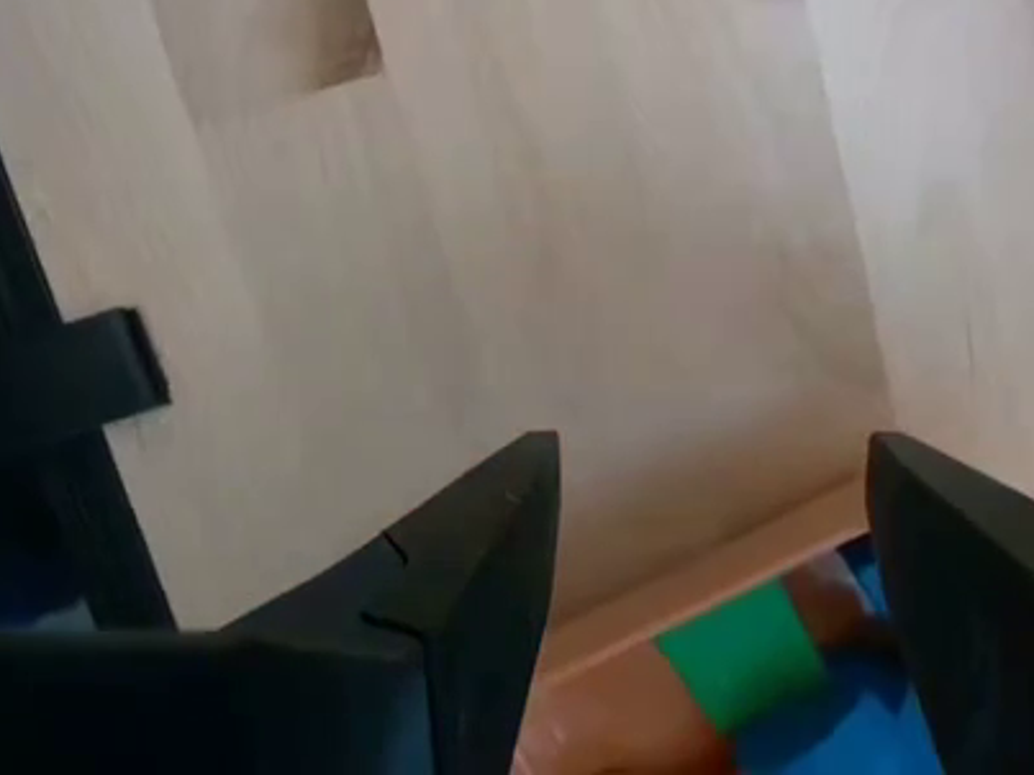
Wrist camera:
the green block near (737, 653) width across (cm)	2.9
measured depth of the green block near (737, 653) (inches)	7.2
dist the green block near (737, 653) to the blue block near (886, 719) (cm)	3.3
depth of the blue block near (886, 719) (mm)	171
